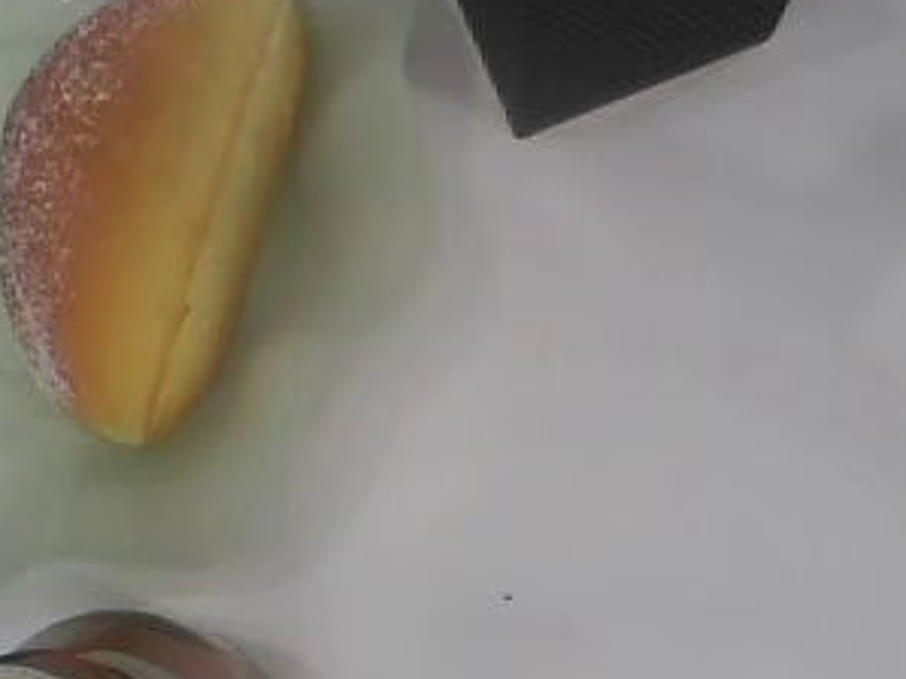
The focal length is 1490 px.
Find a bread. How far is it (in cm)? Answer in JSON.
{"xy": [146, 140], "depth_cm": 32.7}
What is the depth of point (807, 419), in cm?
36.7
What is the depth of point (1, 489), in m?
0.37
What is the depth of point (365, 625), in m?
0.37
